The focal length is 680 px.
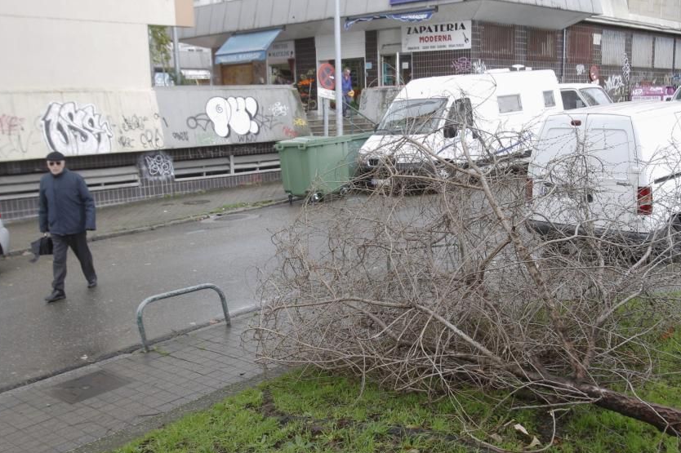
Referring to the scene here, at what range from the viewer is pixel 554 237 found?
4.76 metres

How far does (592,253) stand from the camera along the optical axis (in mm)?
4697

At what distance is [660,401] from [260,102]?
14.6 metres

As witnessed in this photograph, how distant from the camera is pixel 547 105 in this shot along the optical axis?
15.7 meters

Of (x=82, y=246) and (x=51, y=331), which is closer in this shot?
(x=51, y=331)

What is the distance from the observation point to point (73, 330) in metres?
7.20

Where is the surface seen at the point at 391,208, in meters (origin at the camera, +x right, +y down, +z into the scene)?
(0.37, -0.13, 4.96)

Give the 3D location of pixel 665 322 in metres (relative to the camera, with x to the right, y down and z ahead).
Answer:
(2.33, 0.69, 4.83)

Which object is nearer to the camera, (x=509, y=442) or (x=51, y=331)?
(x=509, y=442)

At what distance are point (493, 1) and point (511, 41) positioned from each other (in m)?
3.24

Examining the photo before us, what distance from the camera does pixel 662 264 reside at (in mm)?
4916

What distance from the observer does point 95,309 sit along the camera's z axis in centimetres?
794

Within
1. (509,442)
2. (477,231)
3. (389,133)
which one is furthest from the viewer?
(389,133)

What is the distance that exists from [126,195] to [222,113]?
3.12 m

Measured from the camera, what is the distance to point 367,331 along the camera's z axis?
4.89m

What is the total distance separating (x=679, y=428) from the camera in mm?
3574

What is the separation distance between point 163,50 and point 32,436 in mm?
16603

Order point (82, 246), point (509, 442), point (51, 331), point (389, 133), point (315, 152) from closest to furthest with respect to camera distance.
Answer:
point (509, 442) < point (389, 133) < point (51, 331) < point (82, 246) < point (315, 152)

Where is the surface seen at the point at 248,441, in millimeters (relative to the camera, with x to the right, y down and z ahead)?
(-564, 1326, 4213)

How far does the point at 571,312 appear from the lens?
14.4 feet

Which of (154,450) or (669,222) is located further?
(669,222)

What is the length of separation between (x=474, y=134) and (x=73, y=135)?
1159 cm

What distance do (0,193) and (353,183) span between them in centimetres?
1079
